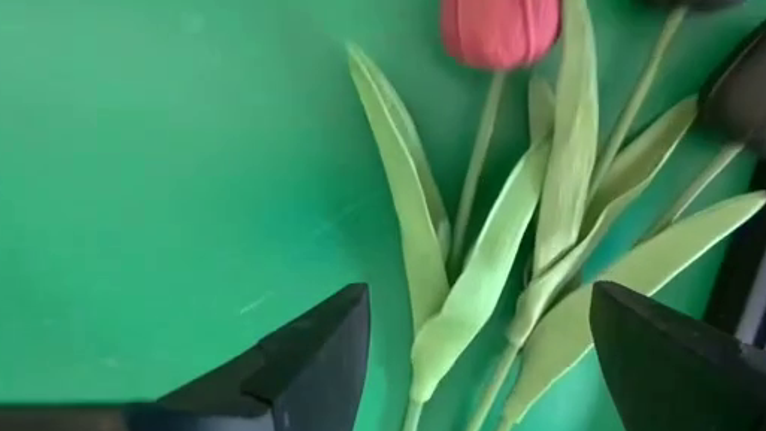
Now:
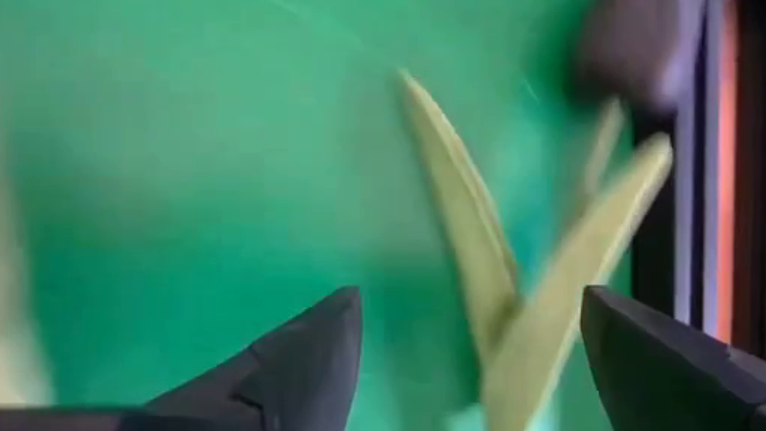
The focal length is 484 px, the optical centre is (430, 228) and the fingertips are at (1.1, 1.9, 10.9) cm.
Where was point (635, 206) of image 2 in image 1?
[715, 242]
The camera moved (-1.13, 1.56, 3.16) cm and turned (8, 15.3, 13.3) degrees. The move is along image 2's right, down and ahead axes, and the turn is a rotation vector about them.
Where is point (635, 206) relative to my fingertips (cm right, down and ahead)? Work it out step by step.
Match in image 1: (715, 242)
Lens distortion: small
Without the rotation = (715, 242) rotated by (-8, -15.3, -13.3) degrees = (567, 259)
Shift in x = 567 − 635 = -68 px
Pixels from centre = 567 − 430 = 137 px
Depth = (focal length × move right − pixels from centre × move ahead) / shift = (484 × (-1.13) − 137 × 3.16) / (-68) = (-546.92 − 432.92) / (-68) = -979.84 / (-68) = 14.4 cm
Right of the camera = (x − centre x) × depth / focal length = (635 − 430) × 14.4 / 484 = 6.1 cm
Down from the camera = (y − centre y) × depth / focal length = (206 − 228) × 14.4 / 484 = -0.7 cm
Offset = (right, down, depth) − fingertips = (6.1, -0.7, 14.4) − (1.1, 1.9, 10.9) = (5.0, -2.6, 3.5) cm
Would the fingertips close on that exact spot? no
